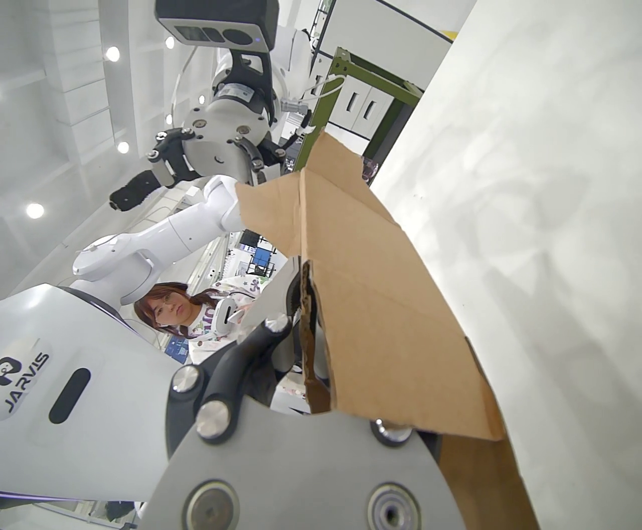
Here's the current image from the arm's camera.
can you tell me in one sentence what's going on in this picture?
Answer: a robot gripper is holding an open piece of brown cardboard packaging beside a white surface, with another robot arm and a person with reddish-brown hair in the background.
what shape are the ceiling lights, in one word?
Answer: round
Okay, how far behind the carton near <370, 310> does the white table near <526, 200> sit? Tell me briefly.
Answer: Roughly 120 mm farther from the camera.
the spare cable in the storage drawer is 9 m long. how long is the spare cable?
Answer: 9 m
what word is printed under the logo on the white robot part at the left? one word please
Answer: jarvis
